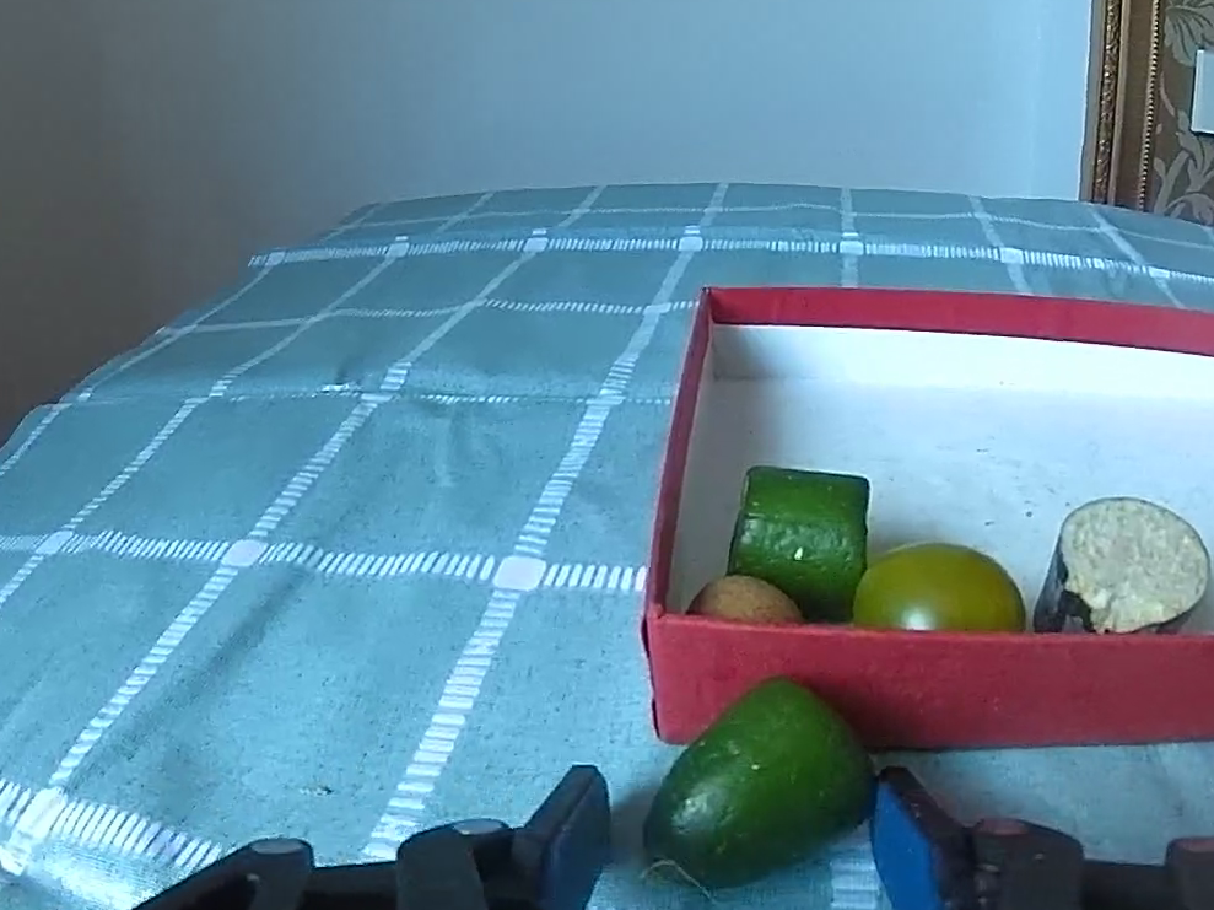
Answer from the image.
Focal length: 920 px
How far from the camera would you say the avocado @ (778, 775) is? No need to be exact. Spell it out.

Fifteen centimetres

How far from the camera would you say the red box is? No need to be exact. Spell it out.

Thirty centimetres

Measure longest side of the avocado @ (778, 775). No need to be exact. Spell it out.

Four centimetres

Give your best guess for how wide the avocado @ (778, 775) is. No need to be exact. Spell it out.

Three centimetres

